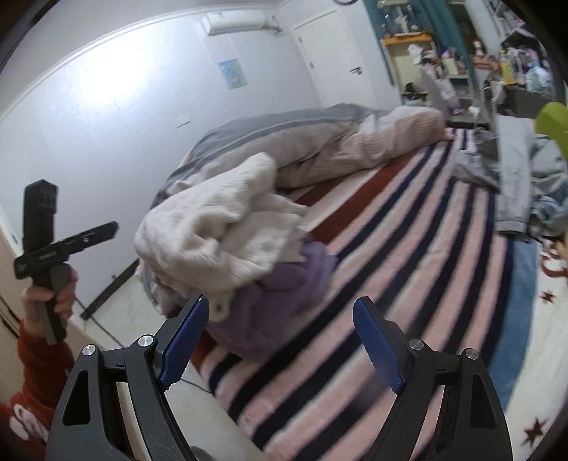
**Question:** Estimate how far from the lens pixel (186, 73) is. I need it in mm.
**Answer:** 1703 millimeters or so.

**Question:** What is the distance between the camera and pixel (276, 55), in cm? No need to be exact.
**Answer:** Somewhere near 231 centimeters.

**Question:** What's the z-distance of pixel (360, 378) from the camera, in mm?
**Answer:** 238 millimeters from the camera.

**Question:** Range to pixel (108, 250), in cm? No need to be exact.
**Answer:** I'd estimate 167 centimeters.

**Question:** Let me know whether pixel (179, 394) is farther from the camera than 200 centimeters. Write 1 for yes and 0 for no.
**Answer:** 0

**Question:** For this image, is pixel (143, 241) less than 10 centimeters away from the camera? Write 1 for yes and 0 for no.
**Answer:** 0

